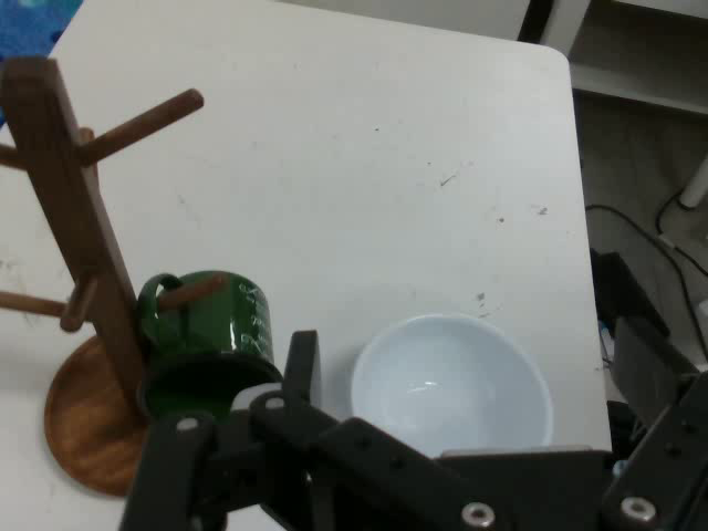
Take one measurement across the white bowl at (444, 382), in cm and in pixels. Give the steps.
Real size ≈ 14.5 cm
Edge pixels: (351, 393), (541, 375)
Size in the image = √((541 − 351)² + (393 − 375)²) = 191 px
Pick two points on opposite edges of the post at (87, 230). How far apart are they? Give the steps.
Real size ≈ 2.7 cm
Edge pixels: (57, 241), (109, 223)
Size in the image = √((109 − 57)² + (241 − 223)²) = 55 px
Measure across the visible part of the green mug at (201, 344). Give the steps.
Real size ≈ 7.7 cm
Edge pixels: (149, 345), (271, 344)
Size in the image = √((271 − 149)² + (345 − 344)²) = 122 px
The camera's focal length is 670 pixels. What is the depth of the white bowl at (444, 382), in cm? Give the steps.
Depth = focal length × real size ÷ size in the image = 670 × 14.5 ÷ 191 = 50.9 cm
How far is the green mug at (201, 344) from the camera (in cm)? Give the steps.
Depth = focal length × real size ÷ size in the image = 670 × 7.7 ÷ 122 = 42.3 cm
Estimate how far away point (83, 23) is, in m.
0.775
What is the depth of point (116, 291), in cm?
37.0
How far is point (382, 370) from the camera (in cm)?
51.5
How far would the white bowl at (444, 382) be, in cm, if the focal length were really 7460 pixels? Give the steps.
Depth = focal length × real size ÷ size in the image = 7460 × 14.5 ÷ 191 = 566.3 cm
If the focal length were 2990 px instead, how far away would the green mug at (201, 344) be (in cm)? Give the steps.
Depth = focal length × real size ÷ size in the image = 2990 × 7.7 ÷ 122 = 188.7 cm
